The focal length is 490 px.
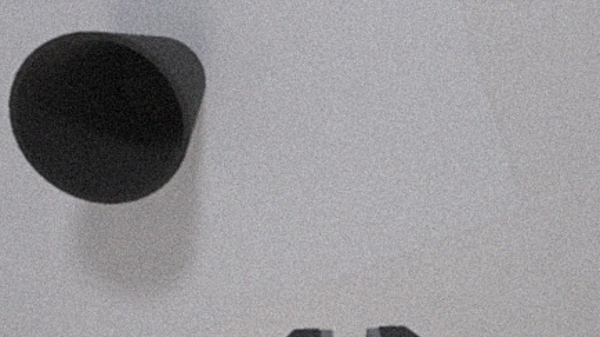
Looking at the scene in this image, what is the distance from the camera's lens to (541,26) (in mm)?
311

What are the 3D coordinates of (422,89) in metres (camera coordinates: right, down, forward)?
(0.081, -0.053, 0.323)

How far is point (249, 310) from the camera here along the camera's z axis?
383 millimetres

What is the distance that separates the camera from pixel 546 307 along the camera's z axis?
0.386m

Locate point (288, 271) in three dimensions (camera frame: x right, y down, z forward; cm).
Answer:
(-0.9, 7.7, 37.1)

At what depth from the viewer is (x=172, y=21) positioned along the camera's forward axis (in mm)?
307

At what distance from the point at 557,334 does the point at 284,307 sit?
0.220 metres

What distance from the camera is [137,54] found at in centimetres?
31.1

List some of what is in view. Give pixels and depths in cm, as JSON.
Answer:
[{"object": "cup", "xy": [107, 112], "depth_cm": 29.2}]

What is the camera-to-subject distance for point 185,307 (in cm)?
38.2

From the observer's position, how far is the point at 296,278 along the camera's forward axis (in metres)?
0.373

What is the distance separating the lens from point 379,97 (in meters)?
0.325

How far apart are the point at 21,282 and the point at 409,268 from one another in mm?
291
